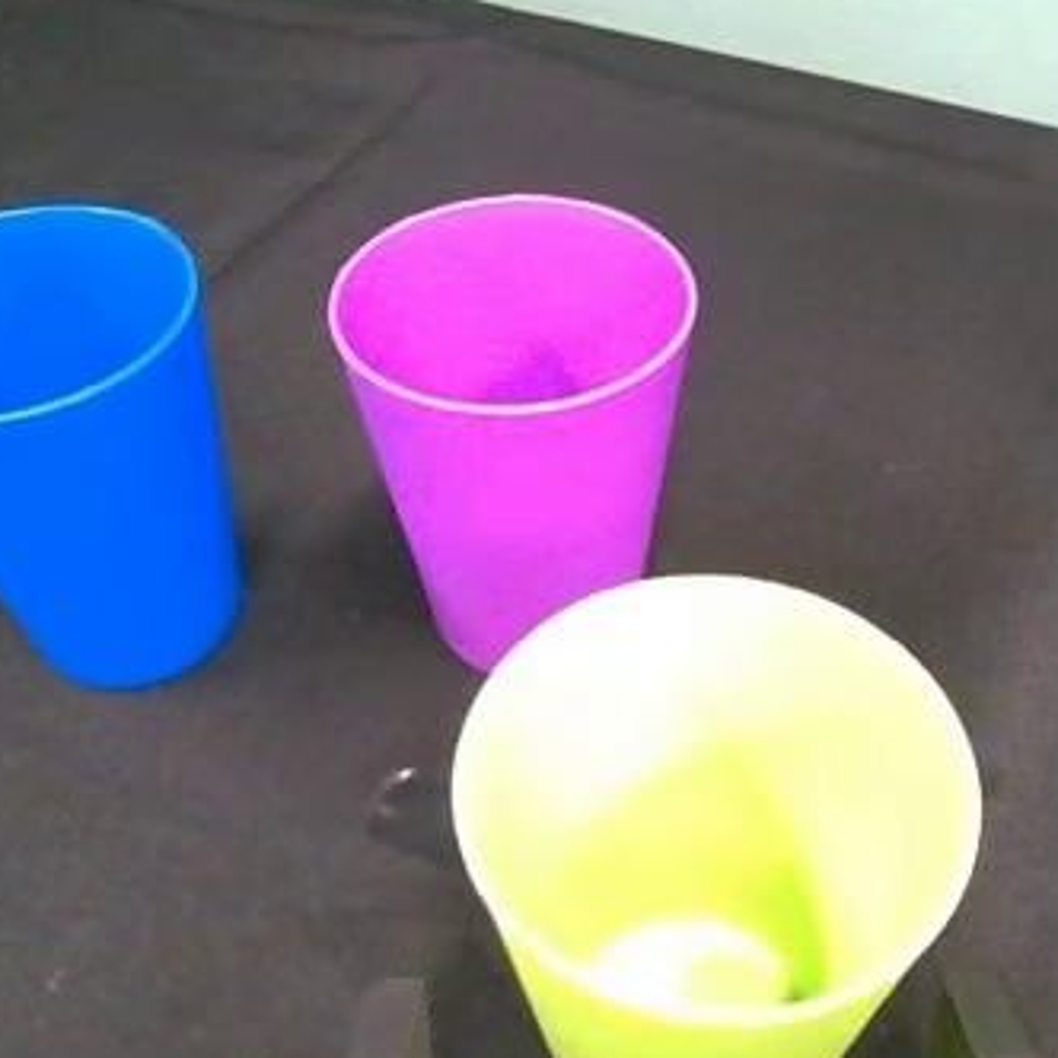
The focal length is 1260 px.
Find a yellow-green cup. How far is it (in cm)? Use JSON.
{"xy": [721, 782], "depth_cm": 19.6}
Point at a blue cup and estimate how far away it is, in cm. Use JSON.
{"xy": [20, 352], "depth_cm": 24.9}
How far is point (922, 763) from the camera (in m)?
0.161
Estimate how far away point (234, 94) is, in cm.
43.5
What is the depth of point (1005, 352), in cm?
33.8
